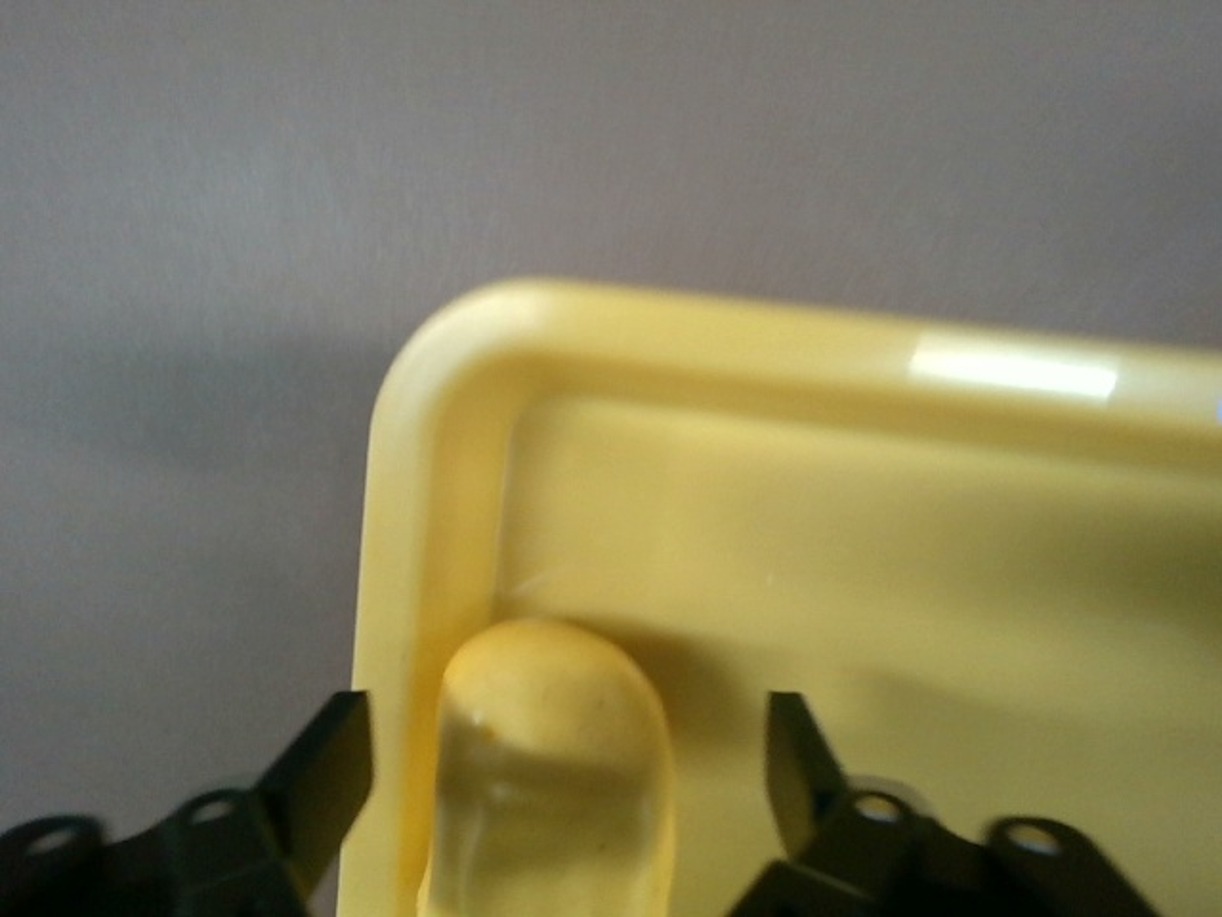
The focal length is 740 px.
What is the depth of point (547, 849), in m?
0.159
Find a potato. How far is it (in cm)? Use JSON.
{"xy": [556, 765], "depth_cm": 15.6}
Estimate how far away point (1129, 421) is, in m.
0.148
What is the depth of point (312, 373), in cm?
20.2
